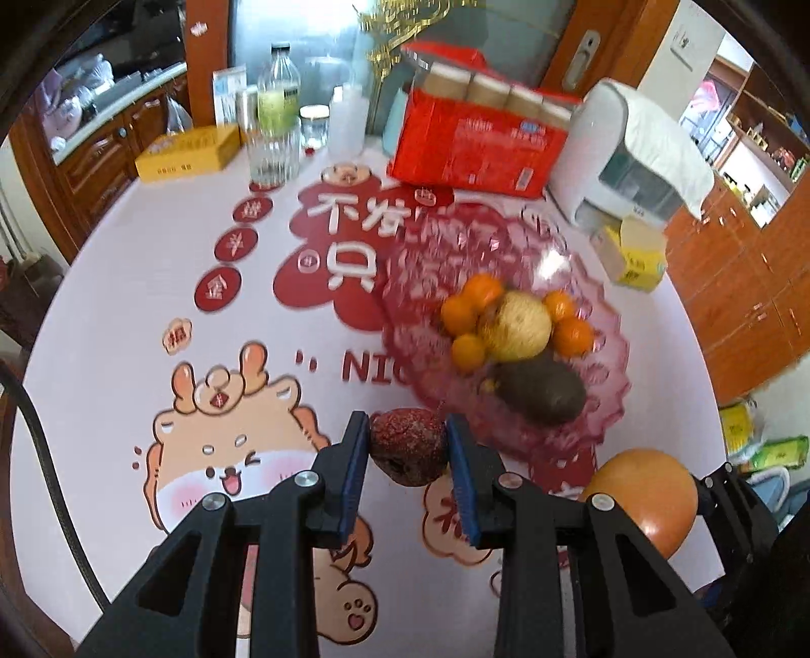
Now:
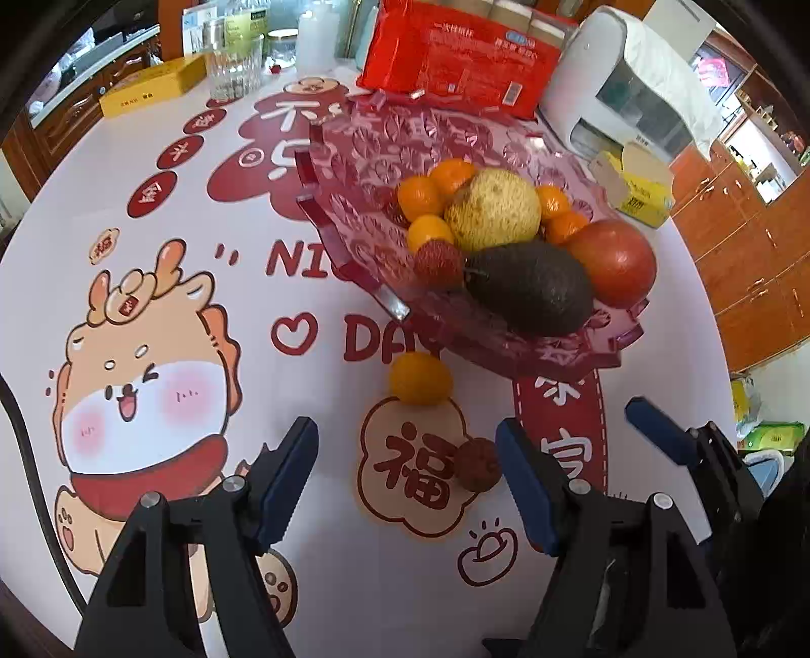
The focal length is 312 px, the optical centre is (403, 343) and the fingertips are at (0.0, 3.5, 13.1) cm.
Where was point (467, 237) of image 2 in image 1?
[496, 349]
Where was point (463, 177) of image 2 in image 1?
[491, 292]
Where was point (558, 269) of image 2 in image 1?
[562, 383]
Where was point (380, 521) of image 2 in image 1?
[438, 556]
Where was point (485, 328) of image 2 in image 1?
[510, 422]
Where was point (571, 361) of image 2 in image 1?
[569, 443]
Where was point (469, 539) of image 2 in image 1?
[497, 565]
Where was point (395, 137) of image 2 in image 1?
[435, 254]
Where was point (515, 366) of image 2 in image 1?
[530, 451]
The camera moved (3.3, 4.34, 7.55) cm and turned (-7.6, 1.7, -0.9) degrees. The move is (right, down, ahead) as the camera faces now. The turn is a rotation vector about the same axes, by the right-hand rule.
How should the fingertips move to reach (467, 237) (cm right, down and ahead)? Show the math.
Same point in image 1: (496, 349)
Lens distortion: too large to triangulate
Depth ≈ 19.7 cm
Right of the camera ≈ 4.3 cm
Down from the camera ≈ -7.1 cm
From the fingertips = (right, down, depth) − fingertips = (4.3, -7.1, 19.7) − (0.0, 3.5, 13.1) = (4.3, -10.6, 6.6) cm
Between the fingers? no
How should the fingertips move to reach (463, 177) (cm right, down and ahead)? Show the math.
Same point in image 1: (491, 292)
Lens distortion: too large to triangulate
Depth ≈ 22.0 cm
Right of the camera ≈ 4.8 cm
Down from the camera ≈ -13.2 cm
From the fingertips = (right, down, depth) − fingertips = (4.8, -13.2, 22.0) − (0.0, 3.5, 13.1) = (4.8, -16.7, 8.9) cm
Between the fingers? no
